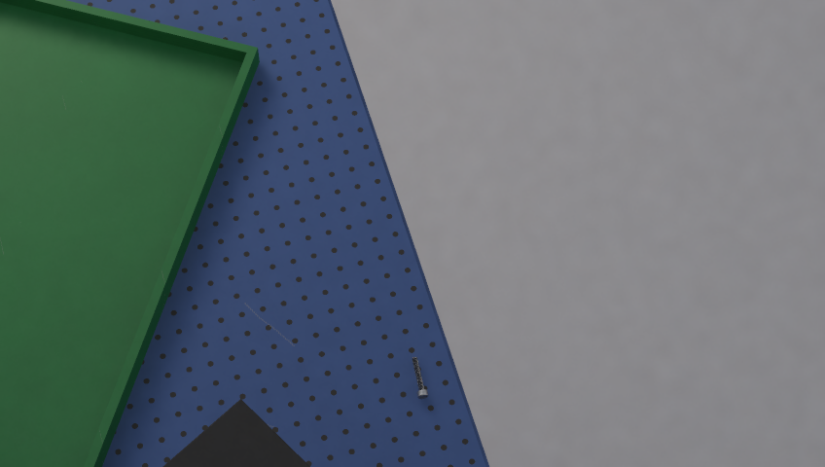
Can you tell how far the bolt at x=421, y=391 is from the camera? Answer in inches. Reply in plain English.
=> Roughly 40.7 inches from the viewpoint.
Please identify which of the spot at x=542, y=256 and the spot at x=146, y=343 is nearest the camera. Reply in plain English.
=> The nearer one is the spot at x=146, y=343.
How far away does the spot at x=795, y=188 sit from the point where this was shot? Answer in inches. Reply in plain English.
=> About 77.9 inches from the camera.
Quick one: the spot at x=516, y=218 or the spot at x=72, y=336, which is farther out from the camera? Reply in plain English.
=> The more distant is the spot at x=516, y=218.
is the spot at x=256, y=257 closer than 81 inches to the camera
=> yes
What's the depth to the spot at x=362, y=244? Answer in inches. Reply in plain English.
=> The camera is 42.5 inches from the spot at x=362, y=244.
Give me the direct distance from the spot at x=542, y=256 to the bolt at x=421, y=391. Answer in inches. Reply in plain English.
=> My estimate is 36.2 inches.
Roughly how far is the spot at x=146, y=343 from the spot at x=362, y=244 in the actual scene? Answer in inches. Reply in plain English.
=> It comes to 5.0 inches.
